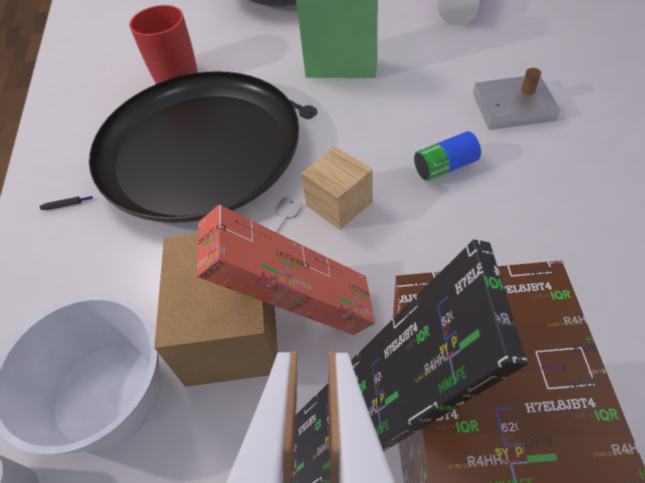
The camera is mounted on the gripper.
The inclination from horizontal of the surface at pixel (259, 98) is 28 degrees.
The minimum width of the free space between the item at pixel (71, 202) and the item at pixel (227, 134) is 1.6 centimetres.
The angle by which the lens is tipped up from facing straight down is 36 degrees.
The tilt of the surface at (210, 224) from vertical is 49 degrees.
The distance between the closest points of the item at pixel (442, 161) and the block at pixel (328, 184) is 6.0 centimetres.
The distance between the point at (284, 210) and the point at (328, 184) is 6.7 centimetres.
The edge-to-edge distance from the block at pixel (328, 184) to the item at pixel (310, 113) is 10.4 centimetres.
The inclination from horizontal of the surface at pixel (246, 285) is 90 degrees.
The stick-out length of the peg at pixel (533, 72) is 2.4 centimetres.
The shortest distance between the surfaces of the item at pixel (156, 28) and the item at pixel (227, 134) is 1.1 centimetres.
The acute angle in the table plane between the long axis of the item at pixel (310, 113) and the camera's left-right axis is 43 degrees.
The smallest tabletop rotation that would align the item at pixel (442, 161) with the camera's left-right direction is 25 degrees.
